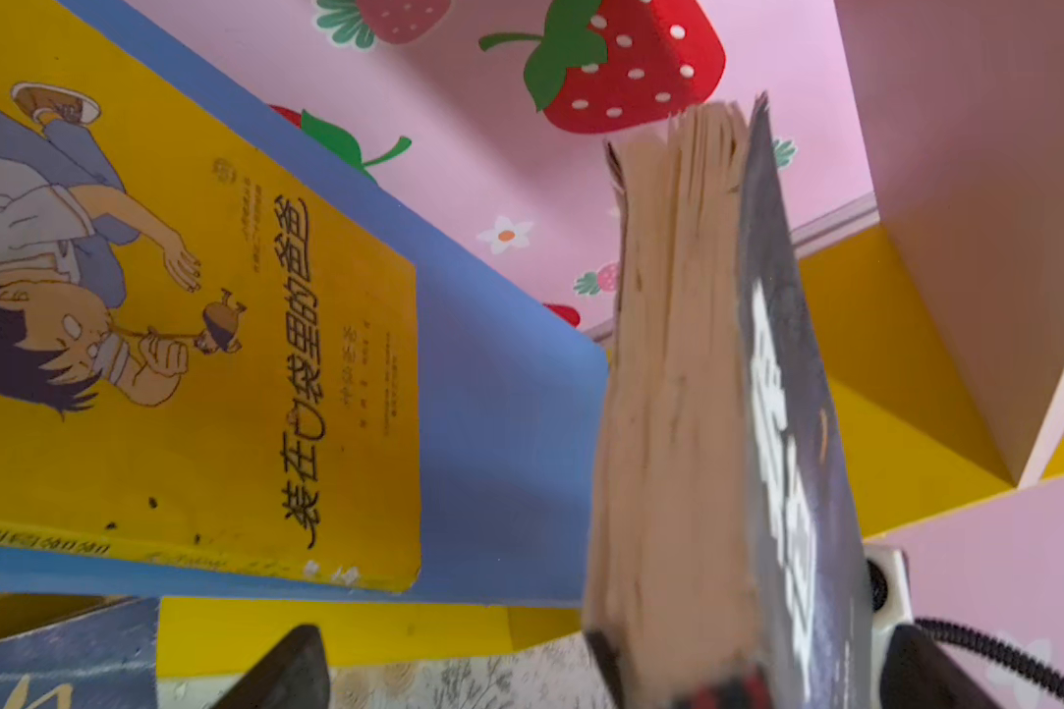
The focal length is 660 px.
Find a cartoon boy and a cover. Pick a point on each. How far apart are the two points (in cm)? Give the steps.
Cartoon boy: at (23, 205), depth ≈ 17.5 cm
Cover: at (62, 336), depth ≈ 17.3 cm
Offset in the image plane ≈ 3.5 cm
Depth offset = 17.5 - 17.3 = 0.2 cm
Total distance = √(offset in the image plane² + depth offset²) = √(3.5² + 0.2²) = 3.5 cm
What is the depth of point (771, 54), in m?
0.61
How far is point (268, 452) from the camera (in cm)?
21.6
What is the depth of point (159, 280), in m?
0.20
